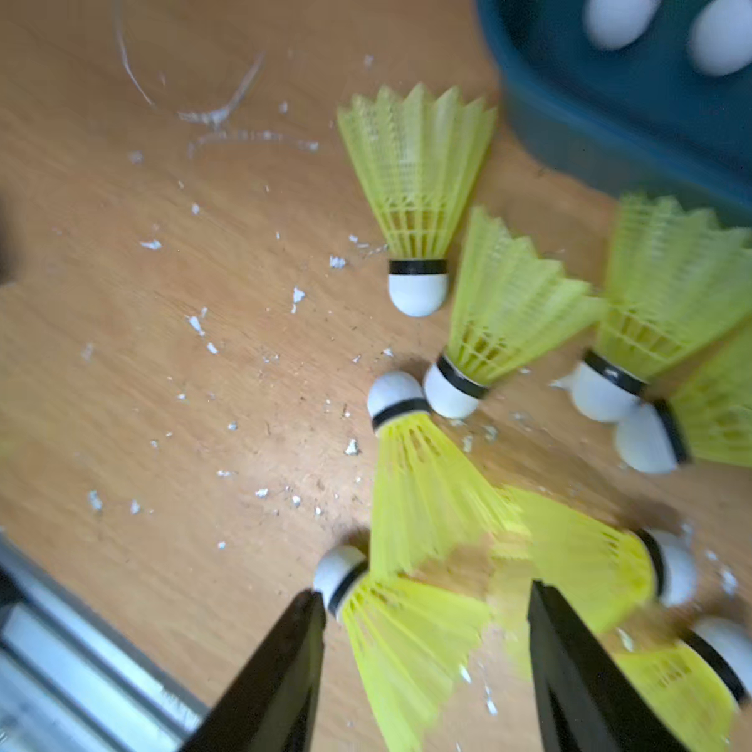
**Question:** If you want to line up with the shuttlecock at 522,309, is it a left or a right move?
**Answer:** right

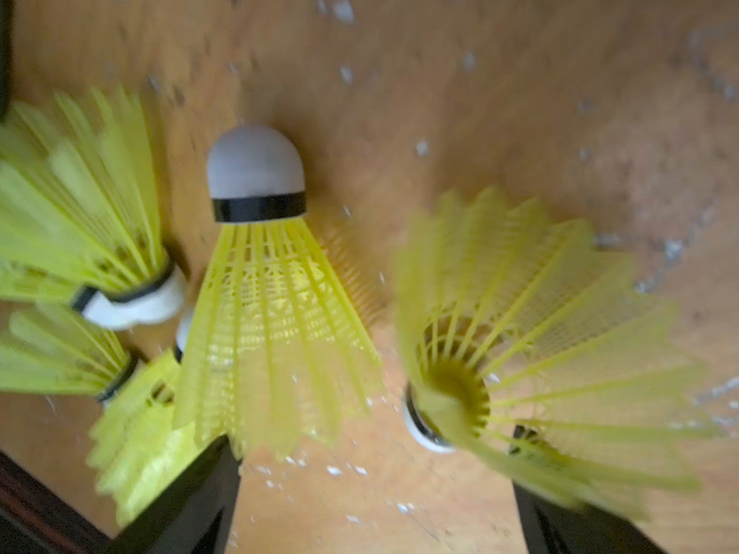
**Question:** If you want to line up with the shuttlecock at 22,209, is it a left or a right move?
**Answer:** left

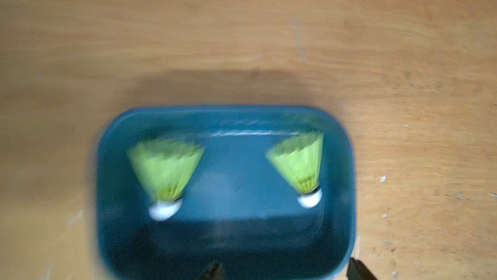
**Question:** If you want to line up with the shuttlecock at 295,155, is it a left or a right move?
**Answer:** right

